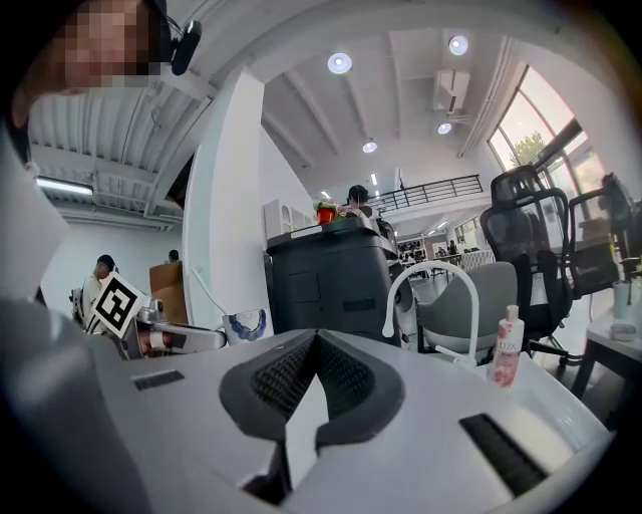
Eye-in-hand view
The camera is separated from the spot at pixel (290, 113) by 3.6 metres.
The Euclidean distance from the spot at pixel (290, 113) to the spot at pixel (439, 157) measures 5.5 metres.
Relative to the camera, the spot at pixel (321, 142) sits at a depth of 4.8 metres.
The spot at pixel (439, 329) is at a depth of 0.5 metres.
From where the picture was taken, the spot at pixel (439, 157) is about 4.3 metres away.
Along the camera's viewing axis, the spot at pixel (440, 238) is 5.1 metres out.
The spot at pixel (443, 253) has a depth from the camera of 4.8 metres.
